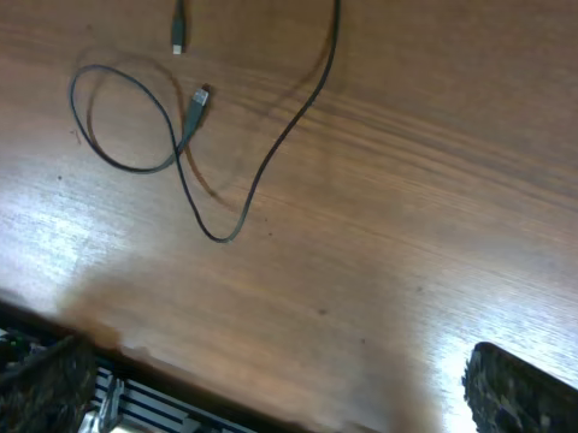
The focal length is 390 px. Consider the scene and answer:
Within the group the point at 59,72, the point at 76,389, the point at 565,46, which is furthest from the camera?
the point at 59,72

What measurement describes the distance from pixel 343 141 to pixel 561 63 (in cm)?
17.2

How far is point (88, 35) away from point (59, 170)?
0.14 meters

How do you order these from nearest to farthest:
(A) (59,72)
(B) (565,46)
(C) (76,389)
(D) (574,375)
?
(C) (76,389) < (B) (565,46) < (D) (574,375) < (A) (59,72)

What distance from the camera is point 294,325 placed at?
0.40 metres

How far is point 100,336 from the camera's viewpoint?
469mm

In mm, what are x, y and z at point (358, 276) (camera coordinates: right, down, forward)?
(66, 56, 372)

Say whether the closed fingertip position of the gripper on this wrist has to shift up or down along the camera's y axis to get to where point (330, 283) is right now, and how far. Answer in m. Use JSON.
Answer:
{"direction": "down", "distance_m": 0.030}

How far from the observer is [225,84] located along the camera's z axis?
35.6 centimetres

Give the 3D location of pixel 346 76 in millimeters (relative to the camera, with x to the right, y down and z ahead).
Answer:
(48, -119, 331)

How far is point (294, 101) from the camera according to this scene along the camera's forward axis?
13.61 inches

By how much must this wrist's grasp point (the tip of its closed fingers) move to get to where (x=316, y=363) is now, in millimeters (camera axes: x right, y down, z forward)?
(29, 119, 312)

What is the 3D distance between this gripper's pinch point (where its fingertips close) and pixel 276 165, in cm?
28.1

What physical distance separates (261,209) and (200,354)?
7.41 inches

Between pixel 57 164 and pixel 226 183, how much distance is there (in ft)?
0.65

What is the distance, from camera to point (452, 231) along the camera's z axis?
34.1cm

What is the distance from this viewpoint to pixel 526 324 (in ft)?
1.14

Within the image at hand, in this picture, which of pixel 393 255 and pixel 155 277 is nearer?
pixel 393 255

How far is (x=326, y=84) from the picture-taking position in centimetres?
33.6

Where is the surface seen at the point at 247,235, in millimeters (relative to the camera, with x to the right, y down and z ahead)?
(-41, 18, 389)

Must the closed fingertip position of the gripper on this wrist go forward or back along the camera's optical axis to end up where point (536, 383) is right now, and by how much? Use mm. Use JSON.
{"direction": "back", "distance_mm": 23}

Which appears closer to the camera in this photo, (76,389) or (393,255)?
(76,389)

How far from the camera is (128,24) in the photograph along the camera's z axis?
364mm

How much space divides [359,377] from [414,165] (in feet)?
0.72

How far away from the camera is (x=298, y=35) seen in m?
0.33

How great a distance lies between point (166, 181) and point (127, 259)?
0.348 feet

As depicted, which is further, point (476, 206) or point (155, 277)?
point (155, 277)
